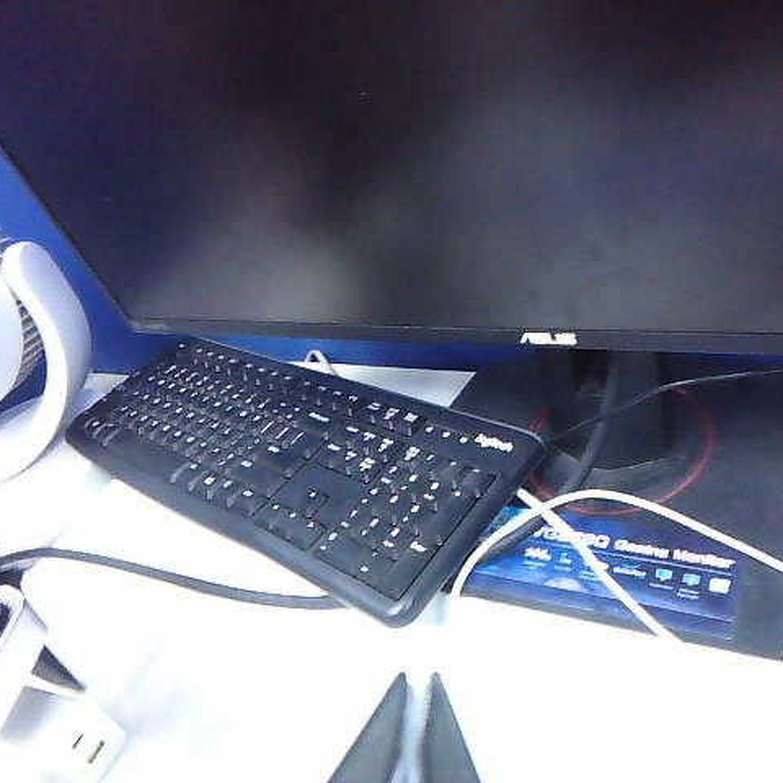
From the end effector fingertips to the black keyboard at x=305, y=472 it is 43.5 centimeters.
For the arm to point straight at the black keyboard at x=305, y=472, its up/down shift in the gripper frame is 23.7 centimeters down.
